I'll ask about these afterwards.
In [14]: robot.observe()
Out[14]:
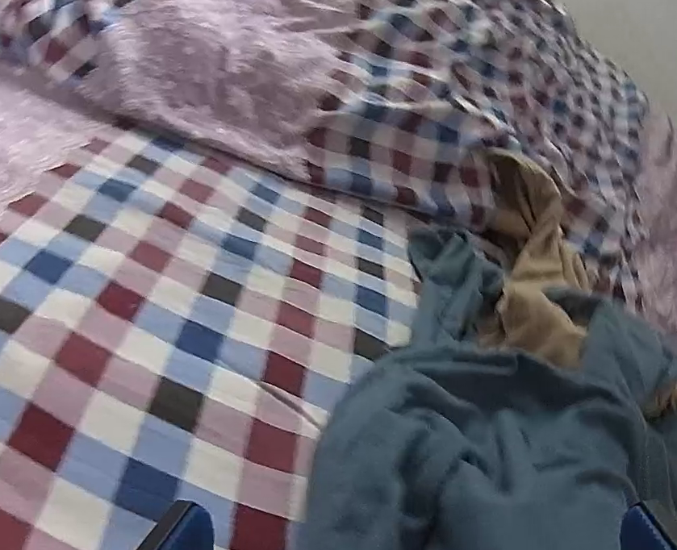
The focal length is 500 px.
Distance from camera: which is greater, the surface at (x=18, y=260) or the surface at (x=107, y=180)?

In this photo, of the surface at (x=18, y=260) and the surface at (x=107, y=180), the more distant one is the surface at (x=107, y=180).

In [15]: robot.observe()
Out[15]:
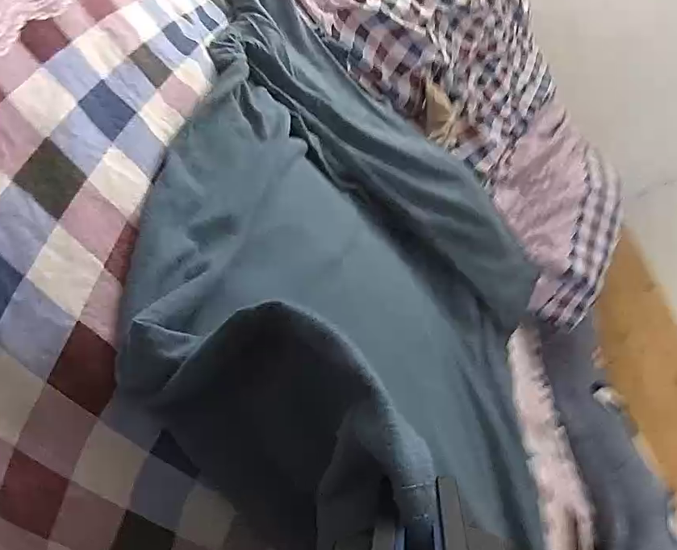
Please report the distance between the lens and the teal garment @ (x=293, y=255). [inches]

The teal garment @ (x=293, y=255) is at a depth of 10.6 inches.

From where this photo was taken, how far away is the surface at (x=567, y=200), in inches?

Looking through the camera, the surface at (x=567, y=200) is about 41.7 inches away.

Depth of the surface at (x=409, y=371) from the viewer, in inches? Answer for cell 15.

The camera sees the surface at (x=409, y=371) at a depth of 13.0 inches.

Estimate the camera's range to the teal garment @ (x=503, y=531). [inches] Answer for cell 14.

The camera depth at the teal garment @ (x=503, y=531) is 5.2 inches.

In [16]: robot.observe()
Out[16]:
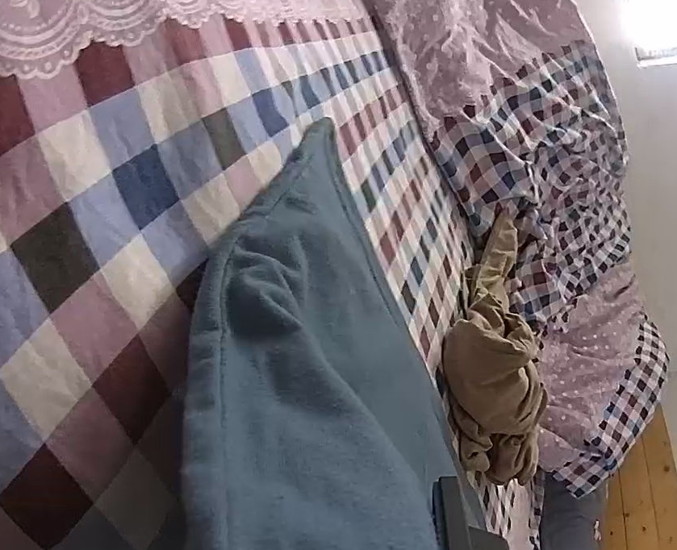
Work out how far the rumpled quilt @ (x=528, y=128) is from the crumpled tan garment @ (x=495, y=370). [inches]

In the real scene, the rumpled quilt @ (x=528, y=128) and the crumpled tan garment @ (x=495, y=370) are separated by 20.3 inches, point to point.

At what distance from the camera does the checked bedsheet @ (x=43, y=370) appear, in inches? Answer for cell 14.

The checked bedsheet @ (x=43, y=370) has a depth from the camera of 7.5 inches.

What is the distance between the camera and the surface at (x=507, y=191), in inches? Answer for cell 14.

Relative to the camera, the surface at (x=507, y=191) sits at a depth of 22.0 inches.

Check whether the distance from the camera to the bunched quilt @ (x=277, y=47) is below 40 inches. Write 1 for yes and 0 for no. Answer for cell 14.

1

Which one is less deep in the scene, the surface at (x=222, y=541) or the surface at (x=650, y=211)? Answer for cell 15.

Between the surface at (x=222, y=541) and the surface at (x=650, y=211), the one more in the foreground is the surface at (x=222, y=541).

